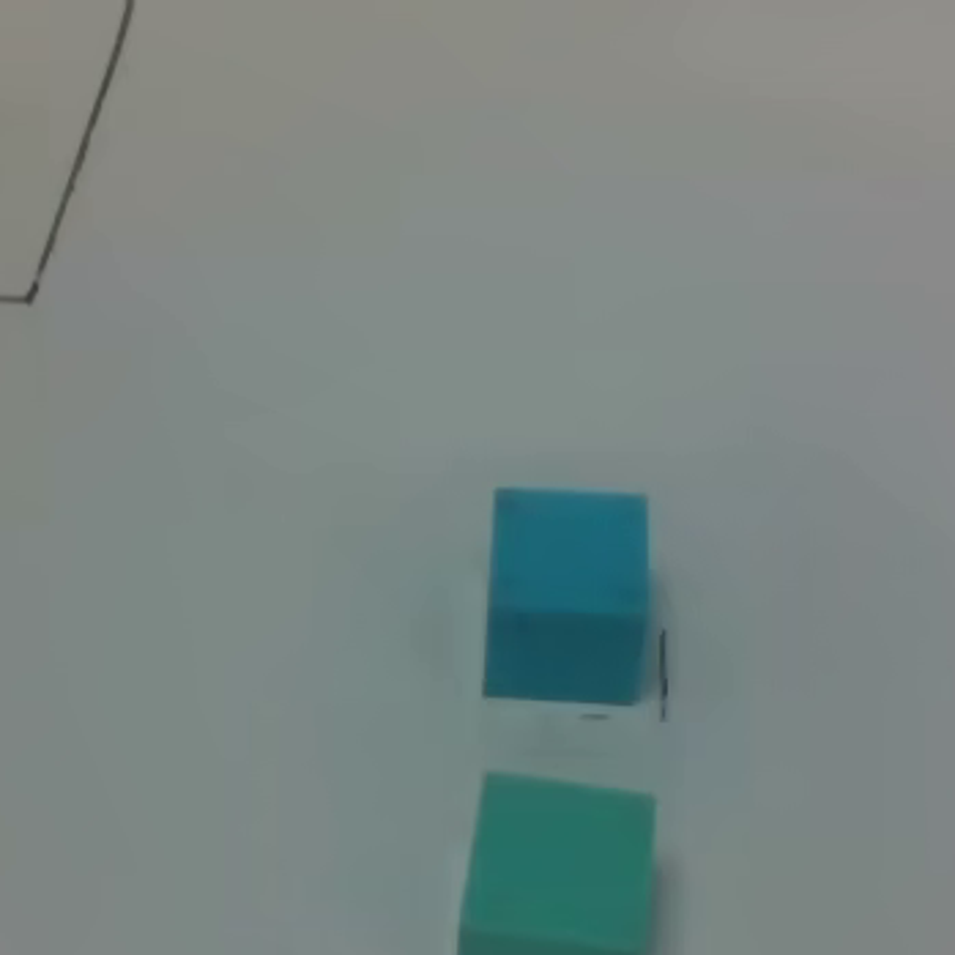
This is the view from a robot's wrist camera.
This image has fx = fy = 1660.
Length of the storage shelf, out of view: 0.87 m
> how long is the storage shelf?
The storage shelf is 0.87 m long.
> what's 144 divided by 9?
16
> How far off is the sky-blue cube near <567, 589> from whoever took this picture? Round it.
about 0.42 metres
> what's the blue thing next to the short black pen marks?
It's a plain blue cube-shaped block.
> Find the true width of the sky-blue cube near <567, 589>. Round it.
about 0.04 metres
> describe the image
A blue block and a green block sit on a pale surface with a few dark drawn lines, one of them forming a corner at the upper left.
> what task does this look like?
Probably block pick-and-place
